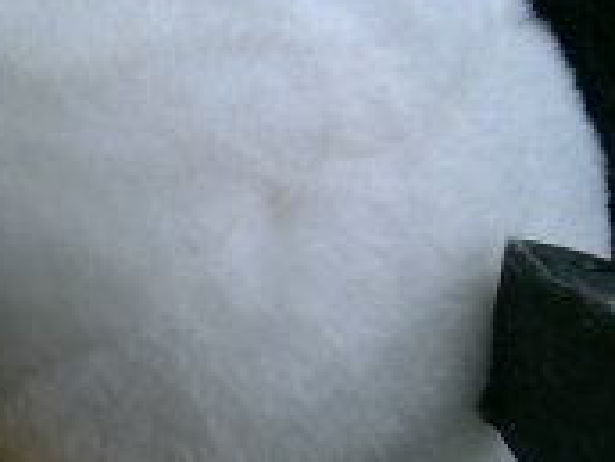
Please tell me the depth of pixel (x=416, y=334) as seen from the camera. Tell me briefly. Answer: About 90 mm.
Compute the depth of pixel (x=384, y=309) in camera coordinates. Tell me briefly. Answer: Somewhere near 97 mm.
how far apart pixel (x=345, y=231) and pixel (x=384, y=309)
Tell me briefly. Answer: Close to 11 mm.
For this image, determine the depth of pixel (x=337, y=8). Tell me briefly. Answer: Around 106 mm.
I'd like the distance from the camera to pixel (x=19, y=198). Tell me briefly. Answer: Roughly 86 mm from the viewpoint.
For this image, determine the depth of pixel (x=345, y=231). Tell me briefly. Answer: About 100 mm.
